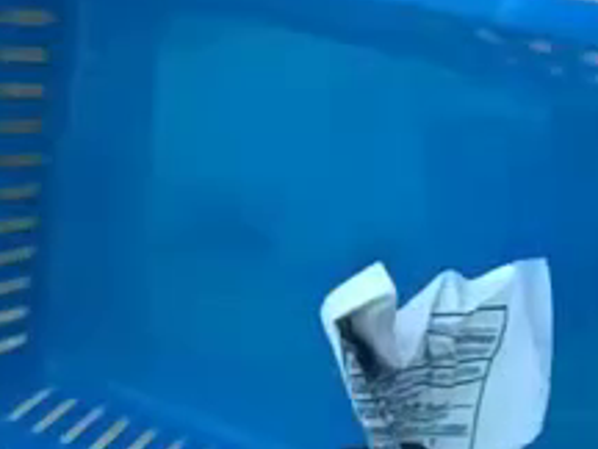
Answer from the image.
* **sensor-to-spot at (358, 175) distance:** 171 mm
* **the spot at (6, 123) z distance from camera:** 179 mm
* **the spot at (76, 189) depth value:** 197 mm
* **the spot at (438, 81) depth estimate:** 162 mm
